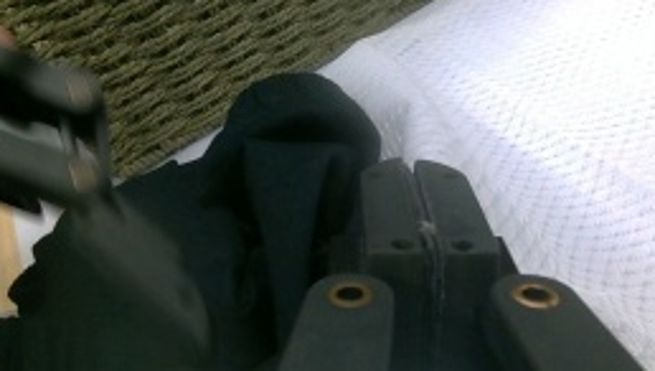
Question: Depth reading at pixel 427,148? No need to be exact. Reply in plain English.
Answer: 260 millimetres, roughly.

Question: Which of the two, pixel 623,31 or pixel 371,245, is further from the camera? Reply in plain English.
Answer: That's pixel 623,31.

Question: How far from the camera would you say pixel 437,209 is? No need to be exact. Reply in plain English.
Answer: Its depth is about 93 millimetres.

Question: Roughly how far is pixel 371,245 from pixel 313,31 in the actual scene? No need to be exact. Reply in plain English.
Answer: About 249 millimetres apart.

